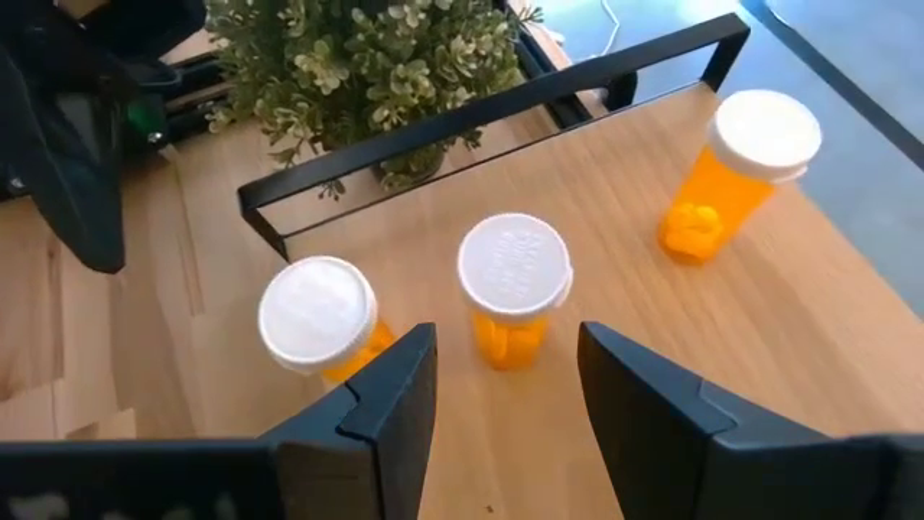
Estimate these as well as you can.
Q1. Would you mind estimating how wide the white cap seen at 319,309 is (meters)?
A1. 0.026

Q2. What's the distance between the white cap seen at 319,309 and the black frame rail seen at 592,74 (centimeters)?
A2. 13.0

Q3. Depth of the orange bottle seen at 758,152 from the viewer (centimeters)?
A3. 11.8

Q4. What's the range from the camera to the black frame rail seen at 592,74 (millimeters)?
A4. 171

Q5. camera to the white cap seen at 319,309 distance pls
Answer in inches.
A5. 4.2

